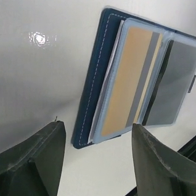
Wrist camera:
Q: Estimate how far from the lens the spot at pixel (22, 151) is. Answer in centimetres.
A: 9.4 centimeters.
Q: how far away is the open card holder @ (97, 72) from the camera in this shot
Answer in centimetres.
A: 16.9 centimeters.
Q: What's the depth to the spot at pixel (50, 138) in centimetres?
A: 11.5 centimeters.
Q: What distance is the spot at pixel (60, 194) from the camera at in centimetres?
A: 20.1 centimeters.
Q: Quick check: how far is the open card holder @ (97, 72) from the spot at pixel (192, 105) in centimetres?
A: 24.1 centimeters.
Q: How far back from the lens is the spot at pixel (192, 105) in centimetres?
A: 36.0 centimeters.
